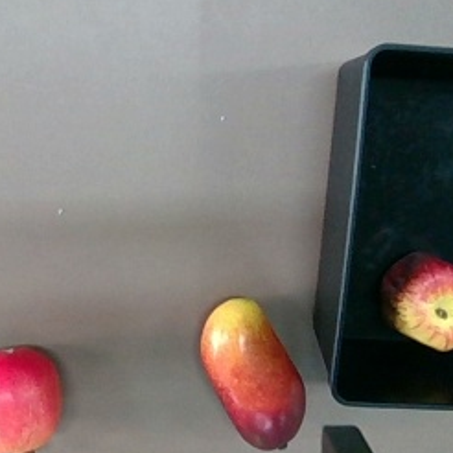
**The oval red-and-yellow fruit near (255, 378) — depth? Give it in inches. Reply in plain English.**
The depth of the oval red-and-yellow fruit near (255, 378) is 20.8 in.

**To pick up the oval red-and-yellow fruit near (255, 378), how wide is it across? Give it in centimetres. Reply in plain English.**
Measured across, the oval red-and-yellow fruit near (255, 378) comes to 6.1 cm.

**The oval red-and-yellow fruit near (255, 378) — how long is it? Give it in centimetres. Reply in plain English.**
The actual length of the oval red-and-yellow fruit near (255, 378) is close to 11.3 cm.

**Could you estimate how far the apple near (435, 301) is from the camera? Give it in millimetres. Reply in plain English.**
The apple near (435, 301) lies at roughly 508 mm from the camera.

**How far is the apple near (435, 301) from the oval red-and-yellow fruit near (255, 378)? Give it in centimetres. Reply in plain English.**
The direct distance between the apple near (435, 301) and the oval red-and-yellow fruit near (255, 378) works out to 14.1 cm.

